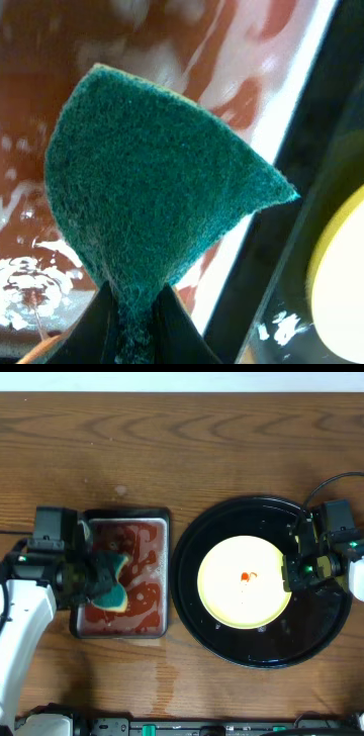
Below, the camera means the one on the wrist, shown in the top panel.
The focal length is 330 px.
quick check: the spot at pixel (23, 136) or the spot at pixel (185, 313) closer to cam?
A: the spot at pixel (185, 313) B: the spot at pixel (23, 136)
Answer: A
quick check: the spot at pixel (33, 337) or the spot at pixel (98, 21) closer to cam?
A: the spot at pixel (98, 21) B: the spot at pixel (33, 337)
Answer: A
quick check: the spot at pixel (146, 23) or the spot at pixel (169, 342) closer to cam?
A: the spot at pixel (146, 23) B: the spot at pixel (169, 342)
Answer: B
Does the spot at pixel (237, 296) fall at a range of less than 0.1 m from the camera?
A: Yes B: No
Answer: B
